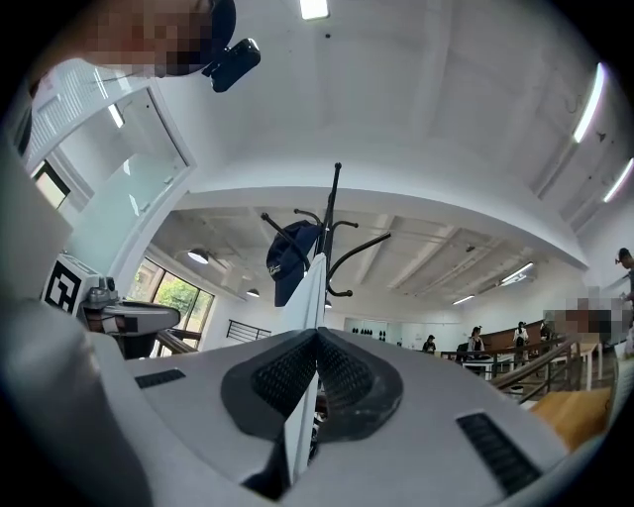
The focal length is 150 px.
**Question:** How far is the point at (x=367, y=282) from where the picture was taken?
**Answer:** It's about 5341 mm away.

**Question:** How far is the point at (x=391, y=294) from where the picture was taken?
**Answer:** It's about 5504 mm away.

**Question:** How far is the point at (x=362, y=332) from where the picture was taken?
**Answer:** It's about 5762 mm away.

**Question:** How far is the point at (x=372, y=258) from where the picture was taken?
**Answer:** It's about 4046 mm away.

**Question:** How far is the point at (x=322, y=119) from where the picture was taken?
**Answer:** It's about 1565 mm away.

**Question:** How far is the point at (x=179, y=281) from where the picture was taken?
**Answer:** It's about 4207 mm away.

